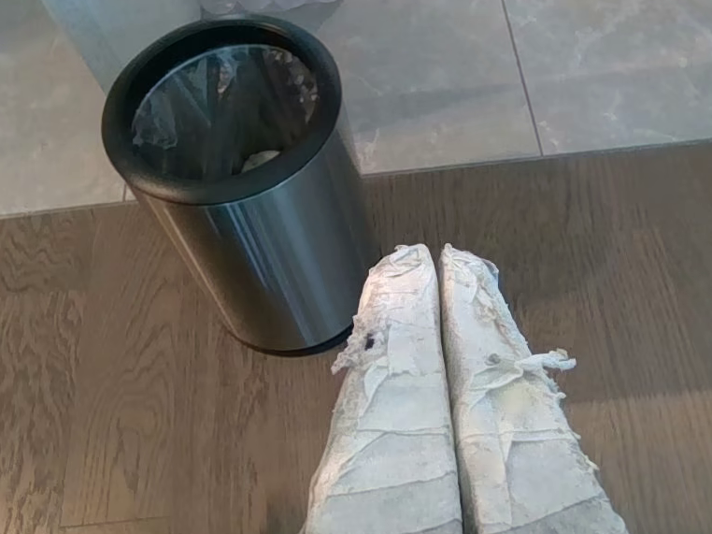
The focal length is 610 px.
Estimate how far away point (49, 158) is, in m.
0.951
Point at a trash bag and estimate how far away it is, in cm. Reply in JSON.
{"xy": [220, 104], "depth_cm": 63.6}
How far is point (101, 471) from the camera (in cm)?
73.1
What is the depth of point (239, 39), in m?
0.586
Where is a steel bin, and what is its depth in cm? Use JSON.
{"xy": [259, 234], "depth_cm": 54.3}
